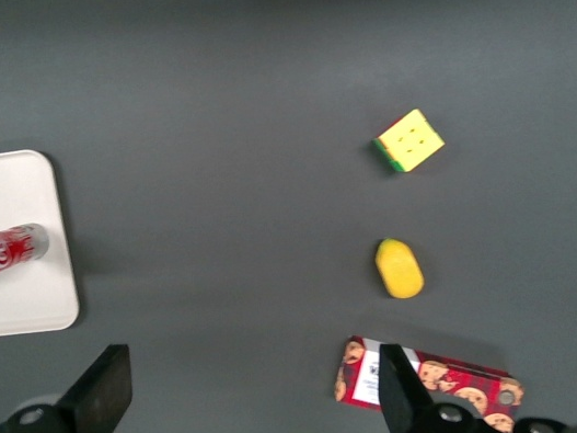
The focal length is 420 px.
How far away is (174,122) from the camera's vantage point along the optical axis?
0.569 m

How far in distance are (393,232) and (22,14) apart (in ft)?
1.926

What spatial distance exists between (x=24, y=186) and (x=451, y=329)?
2.094 ft

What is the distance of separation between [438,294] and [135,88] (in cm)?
50.6

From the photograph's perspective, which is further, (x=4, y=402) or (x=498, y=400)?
(x=4, y=402)

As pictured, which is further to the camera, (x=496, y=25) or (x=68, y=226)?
(x=68, y=226)

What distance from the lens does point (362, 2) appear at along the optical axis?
542 mm

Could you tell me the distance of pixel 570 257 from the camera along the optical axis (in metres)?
0.585

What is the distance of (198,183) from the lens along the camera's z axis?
1.904 ft

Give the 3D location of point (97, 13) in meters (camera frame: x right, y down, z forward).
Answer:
(-0.256, -0.273, 0.550)

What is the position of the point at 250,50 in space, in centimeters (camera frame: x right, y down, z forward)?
(-5.1, -22.0, 55.4)

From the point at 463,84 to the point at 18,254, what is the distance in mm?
616

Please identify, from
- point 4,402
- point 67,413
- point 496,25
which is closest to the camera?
point 67,413

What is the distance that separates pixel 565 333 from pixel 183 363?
0.545 metres

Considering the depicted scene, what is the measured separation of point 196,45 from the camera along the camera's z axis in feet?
1.817

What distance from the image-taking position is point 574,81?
552 mm

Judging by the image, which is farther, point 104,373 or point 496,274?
point 496,274

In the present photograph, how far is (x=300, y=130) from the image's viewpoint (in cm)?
56.7

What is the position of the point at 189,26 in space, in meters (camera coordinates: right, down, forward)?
(-0.131, -0.253, 0.550)

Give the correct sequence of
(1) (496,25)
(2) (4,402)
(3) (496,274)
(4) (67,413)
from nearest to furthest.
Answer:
(4) (67,413)
(1) (496,25)
(3) (496,274)
(2) (4,402)

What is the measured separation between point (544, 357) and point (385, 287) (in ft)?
0.812

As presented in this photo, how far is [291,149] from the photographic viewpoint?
1.874 feet

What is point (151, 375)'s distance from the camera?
62.3 cm
